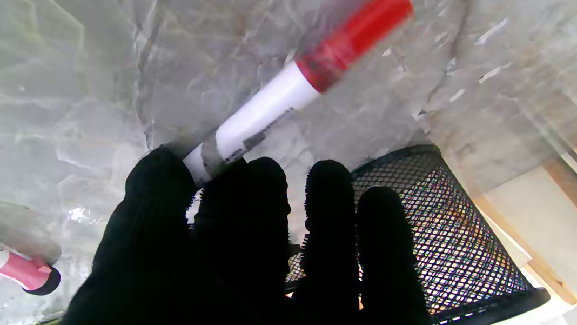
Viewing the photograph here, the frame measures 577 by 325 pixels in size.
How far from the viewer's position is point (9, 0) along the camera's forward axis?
0.058 metres

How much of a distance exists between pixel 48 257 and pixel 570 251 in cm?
44.4

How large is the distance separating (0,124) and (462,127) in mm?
224

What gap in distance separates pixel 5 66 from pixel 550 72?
233mm

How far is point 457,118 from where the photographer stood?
179 millimetres

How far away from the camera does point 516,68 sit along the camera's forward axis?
6.03 inches

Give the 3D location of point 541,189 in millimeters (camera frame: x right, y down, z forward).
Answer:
(274, 30, 345)

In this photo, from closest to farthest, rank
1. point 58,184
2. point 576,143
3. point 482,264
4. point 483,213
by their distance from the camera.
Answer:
point 58,184 → point 482,264 → point 576,143 → point 483,213

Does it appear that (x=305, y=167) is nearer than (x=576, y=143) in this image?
Yes

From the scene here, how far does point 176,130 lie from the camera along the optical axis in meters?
0.107

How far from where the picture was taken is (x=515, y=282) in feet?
0.510

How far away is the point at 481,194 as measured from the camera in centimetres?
37.9

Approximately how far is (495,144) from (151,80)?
249 millimetres

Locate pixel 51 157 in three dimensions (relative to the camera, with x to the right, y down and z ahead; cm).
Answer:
(-8.4, -0.2, 9.7)

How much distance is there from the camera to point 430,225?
0.580 feet

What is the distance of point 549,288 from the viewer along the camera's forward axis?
31.1cm

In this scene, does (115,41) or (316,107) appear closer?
(115,41)

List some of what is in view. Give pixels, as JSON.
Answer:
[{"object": "smooth plastic marker", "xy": [295, 85]}]
